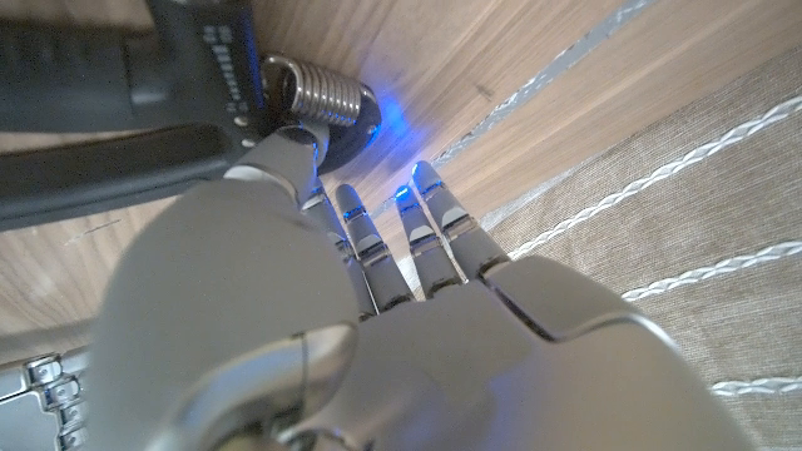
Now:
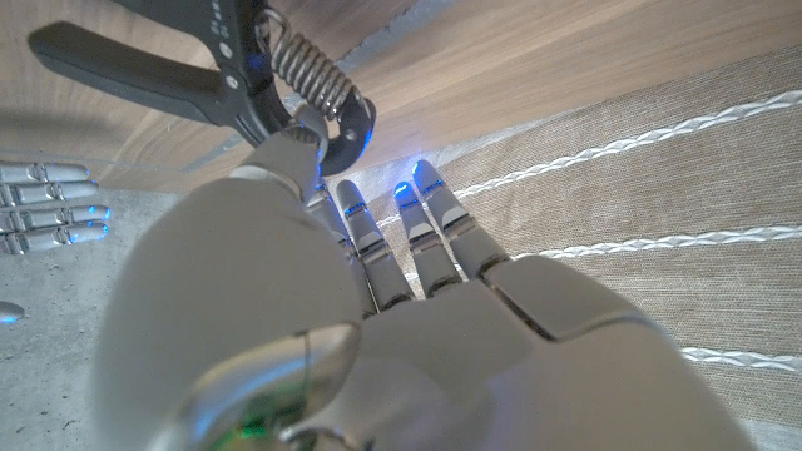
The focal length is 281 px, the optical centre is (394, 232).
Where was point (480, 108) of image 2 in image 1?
[513, 182]
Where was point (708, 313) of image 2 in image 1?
out of view
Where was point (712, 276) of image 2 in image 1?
out of view
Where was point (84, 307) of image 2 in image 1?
out of view
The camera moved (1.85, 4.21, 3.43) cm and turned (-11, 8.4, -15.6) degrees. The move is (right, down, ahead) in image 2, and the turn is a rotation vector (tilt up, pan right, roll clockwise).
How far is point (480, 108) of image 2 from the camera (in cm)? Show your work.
Match in image 1: (513, 182)
Lens distortion: small, but non-square pixels can throw off triangulation
Estimated depth: about 32.5 cm
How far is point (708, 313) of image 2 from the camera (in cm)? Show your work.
Match in image 1: out of view, so can't triangulate
Estimated depth: about 27.9 cm
